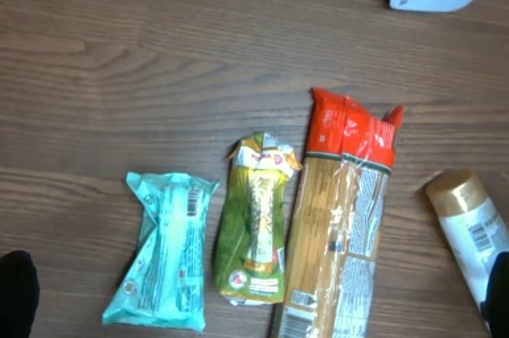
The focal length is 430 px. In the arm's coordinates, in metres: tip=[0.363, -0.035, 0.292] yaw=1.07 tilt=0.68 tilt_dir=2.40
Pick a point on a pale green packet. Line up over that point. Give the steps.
Pale green packet: pixel (157, 300)
Where the gripper would land: (193, 231)
Error right in the picture ≈ -0.026 m
Error up in the picture ≈ -0.054 m
Picture right, in the arm's axes = (cos(yaw), sin(yaw)) = (cos(1.07), sin(1.07)) = (0.480, 0.877)
Picture up, in the arm's axes = (-sin(yaw), cos(yaw)) = (-0.877, 0.480)
Move = error right * picture right + error up * picture up = -0.026 * (0.480, 0.877) + (-0.054) * (-0.877, 0.480) = (0.035, -0.049) m
Target = tip + move = (0.363, -0.035) + (0.035, -0.049) = (0.398, -0.084) m
Length of the move = sqrt(0.035^2 + (-0.049)^2) = 0.060 m
Already lined up (within 0.02 m)? 0.060 >= 0.02, so no
